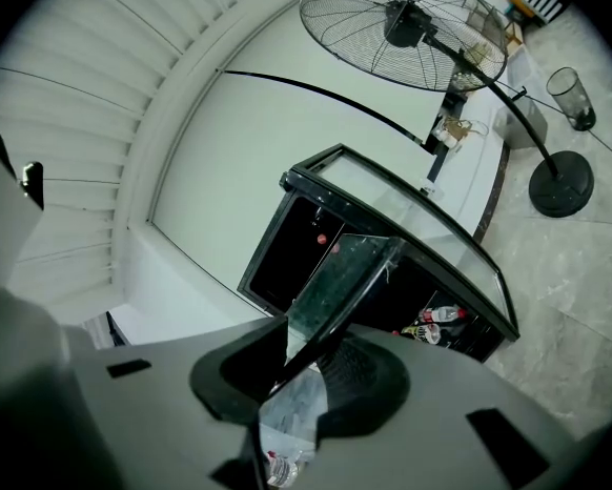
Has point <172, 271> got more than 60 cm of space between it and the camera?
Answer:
yes
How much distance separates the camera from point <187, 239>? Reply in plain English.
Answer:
Close to 128.0 cm.
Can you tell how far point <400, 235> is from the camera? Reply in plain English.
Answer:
It's 31.4 cm away.
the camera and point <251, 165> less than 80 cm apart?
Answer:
no
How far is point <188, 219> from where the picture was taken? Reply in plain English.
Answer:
Looks like 124.0 cm.
